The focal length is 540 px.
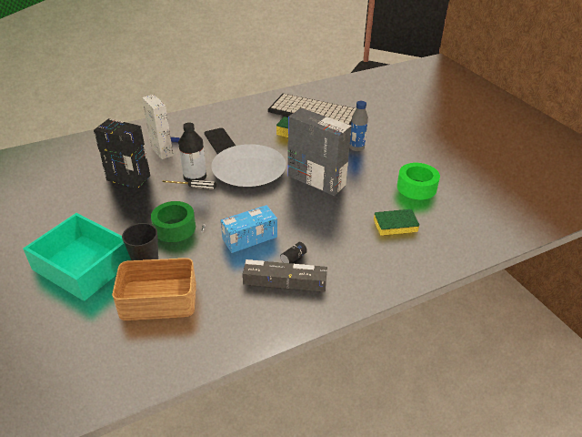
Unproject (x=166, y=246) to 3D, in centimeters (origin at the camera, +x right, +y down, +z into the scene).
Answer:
(-31.3, 7.0, 135.4)

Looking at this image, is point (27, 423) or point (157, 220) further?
point (157, 220)

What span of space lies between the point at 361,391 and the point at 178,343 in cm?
93.2

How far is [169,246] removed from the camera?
4.444 ft

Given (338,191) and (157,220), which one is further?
(338,191)

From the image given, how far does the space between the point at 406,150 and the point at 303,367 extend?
84.3 centimetres

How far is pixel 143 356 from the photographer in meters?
1.102

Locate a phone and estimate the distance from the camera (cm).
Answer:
(219, 139), 172.6 cm

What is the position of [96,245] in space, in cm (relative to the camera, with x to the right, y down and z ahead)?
(-48.7, 6.7, 135.0)

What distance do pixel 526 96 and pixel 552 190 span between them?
0.548m

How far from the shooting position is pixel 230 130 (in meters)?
1.786

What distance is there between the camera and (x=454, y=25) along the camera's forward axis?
2.173 m

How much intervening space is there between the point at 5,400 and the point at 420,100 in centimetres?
158.5

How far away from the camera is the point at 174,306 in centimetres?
115.6

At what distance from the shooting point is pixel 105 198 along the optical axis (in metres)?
1.502

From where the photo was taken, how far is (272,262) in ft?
4.140

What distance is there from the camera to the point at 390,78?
6.877ft

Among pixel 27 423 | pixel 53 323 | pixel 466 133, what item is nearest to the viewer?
pixel 27 423

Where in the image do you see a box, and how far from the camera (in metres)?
[157,126], 1.578 metres

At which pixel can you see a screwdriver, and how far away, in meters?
[196,184], 1.530 meters
